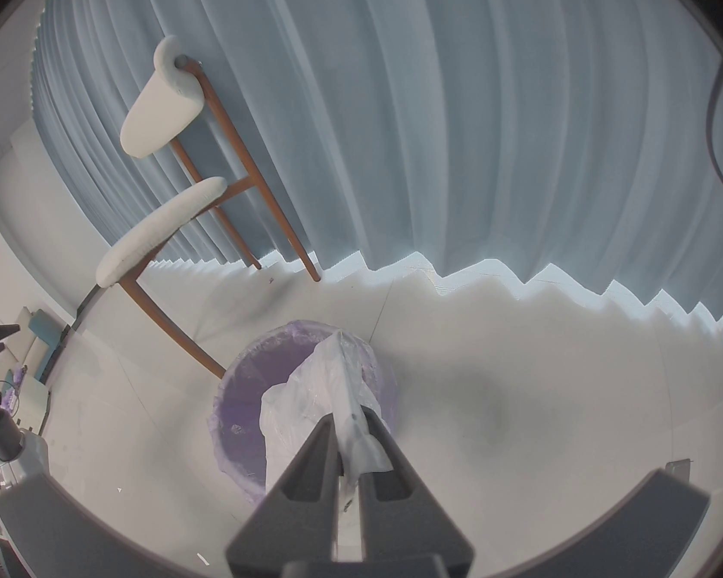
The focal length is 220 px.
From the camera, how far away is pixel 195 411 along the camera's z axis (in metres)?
0.503

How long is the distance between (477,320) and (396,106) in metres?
0.521

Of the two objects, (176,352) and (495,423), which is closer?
(495,423)

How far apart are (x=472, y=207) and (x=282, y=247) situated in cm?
64.6

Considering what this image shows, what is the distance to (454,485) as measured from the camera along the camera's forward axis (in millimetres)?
292

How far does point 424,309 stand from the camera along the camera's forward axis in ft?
1.906

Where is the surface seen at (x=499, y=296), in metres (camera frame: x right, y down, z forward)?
(0.368, 0.018, 0.542)

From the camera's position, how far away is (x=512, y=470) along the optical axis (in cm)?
27.8

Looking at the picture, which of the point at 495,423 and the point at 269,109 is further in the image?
the point at 269,109

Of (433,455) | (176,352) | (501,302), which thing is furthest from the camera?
(176,352)

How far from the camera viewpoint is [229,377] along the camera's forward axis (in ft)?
0.929

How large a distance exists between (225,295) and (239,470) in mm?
820

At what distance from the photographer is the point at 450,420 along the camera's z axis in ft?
1.238

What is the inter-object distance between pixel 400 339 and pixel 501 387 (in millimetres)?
254

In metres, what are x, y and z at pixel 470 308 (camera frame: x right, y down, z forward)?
(0.283, 0.048, 0.544)

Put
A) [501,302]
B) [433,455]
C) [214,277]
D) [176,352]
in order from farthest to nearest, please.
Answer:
[214,277] > [176,352] > [501,302] > [433,455]

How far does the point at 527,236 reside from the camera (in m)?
0.447

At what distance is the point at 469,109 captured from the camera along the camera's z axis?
0.317 metres

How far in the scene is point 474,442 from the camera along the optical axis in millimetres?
336

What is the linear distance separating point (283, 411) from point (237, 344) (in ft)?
2.175

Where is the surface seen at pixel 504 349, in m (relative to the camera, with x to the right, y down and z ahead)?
(0.324, 0.132, 0.444)

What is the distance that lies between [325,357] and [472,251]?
1.851ft

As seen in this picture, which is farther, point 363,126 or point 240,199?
point 240,199
